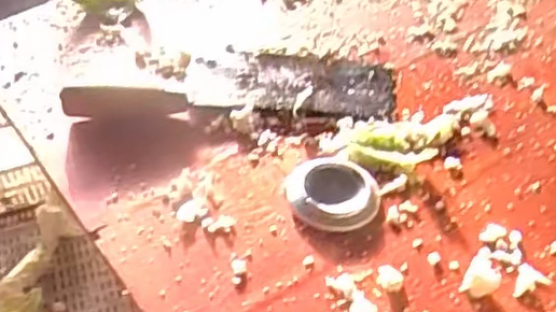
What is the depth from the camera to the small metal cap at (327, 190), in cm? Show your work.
Edges: (285, 196), (380, 196)
Actual span parallel to the image plane ≈ 6.6 cm
Span in pixels = 380 − 285 = 95 px
Focal length ≈ 710 px
Distance from the camera = focal length × actual span ÷ span in pixels = 710 × 6.6 ÷ 95 = 49.3 cm
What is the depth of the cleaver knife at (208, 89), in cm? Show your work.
Edges: (63, 87), (394, 85)
Actual span parallel to the image plane ≈ 27.4 cm
Span in pixels = √((394 − 63)² + (87 − 85)²) = 331 px
Distance from the camera = focal length × actual span ÷ span in pixels = 710 × 27.4 ÷ 331 = 58.8 cm
